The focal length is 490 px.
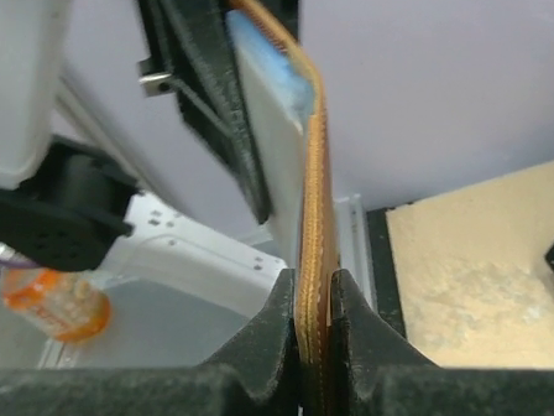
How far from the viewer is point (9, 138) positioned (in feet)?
1.129

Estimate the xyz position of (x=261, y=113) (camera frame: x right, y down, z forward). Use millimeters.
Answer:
(-5, -34, 176)

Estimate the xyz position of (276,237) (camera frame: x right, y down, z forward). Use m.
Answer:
(0.000, 0.013, 0.212)

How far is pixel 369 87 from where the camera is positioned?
0.658 metres

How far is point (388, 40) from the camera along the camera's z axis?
61.1cm

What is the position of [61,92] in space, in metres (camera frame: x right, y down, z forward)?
(-0.276, -0.148, 0.655)

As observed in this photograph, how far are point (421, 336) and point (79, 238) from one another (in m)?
0.399

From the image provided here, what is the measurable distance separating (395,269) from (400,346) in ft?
1.967

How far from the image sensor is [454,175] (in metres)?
0.738

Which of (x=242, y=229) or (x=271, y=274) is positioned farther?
(x=242, y=229)

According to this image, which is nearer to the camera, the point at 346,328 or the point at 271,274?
the point at 346,328

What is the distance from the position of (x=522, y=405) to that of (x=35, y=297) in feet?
2.684

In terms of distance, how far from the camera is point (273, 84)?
0.159 metres

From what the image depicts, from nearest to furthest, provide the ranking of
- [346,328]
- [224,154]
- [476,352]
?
[346,328] → [224,154] → [476,352]

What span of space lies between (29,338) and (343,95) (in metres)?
2.191

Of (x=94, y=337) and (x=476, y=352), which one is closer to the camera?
(x=476, y=352)

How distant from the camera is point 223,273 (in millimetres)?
442

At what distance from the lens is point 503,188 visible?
674mm

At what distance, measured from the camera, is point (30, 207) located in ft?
1.190

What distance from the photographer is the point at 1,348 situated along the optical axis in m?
2.364

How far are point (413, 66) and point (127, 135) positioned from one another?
417 millimetres

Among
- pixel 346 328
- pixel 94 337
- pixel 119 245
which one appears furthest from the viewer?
pixel 94 337

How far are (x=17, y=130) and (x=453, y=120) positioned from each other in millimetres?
548
